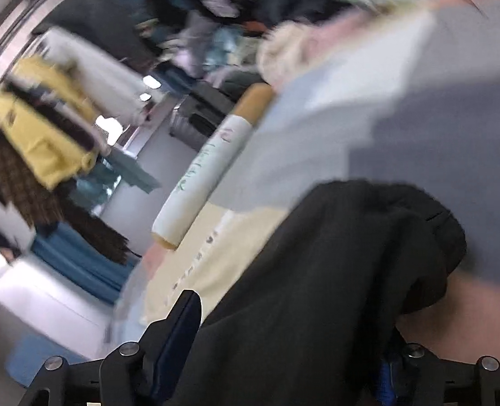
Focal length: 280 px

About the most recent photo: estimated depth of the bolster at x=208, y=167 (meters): 0.56
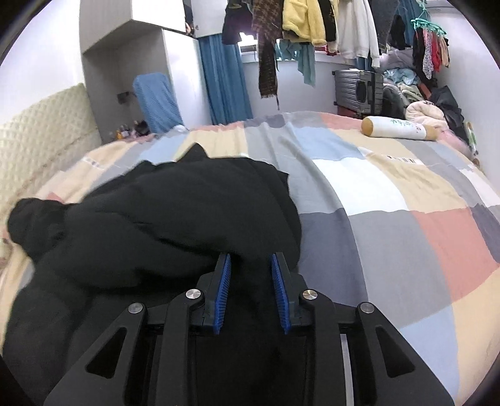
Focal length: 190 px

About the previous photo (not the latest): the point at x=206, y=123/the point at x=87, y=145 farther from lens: point at x=206, y=123
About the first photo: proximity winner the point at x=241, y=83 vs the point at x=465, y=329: point at x=465, y=329
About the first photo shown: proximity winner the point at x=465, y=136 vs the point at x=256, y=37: point at x=465, y=136
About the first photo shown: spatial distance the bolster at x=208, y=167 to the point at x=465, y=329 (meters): 0.53
